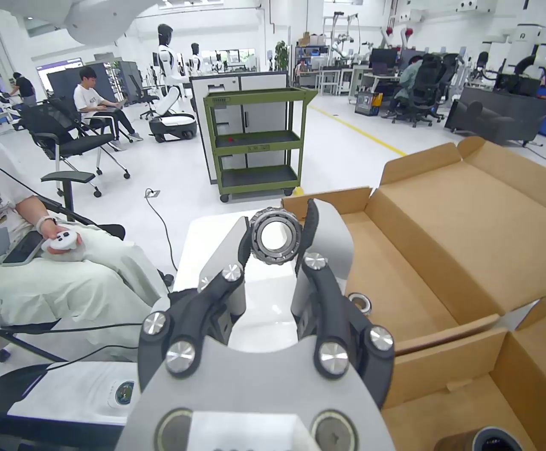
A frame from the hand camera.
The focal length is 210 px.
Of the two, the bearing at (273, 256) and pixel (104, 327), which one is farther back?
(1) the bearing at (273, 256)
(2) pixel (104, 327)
(2) pixel (104, 327)
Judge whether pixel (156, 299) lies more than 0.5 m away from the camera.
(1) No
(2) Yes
(2) Yes
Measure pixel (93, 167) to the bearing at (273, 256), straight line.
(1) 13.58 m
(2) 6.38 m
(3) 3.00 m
(3) 3.00 m
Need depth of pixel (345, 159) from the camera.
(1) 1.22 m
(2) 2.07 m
(2) 2.07 m
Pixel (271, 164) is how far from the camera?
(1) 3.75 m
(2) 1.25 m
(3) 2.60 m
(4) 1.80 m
(4) 1.80 m
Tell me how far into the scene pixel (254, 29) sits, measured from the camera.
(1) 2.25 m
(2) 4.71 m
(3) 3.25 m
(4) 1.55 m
(2) 4.71 m
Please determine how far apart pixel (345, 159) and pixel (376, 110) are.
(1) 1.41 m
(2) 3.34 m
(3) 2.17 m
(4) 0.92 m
(3) 2.17 m
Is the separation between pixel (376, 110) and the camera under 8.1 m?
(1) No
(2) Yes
(2) Yes
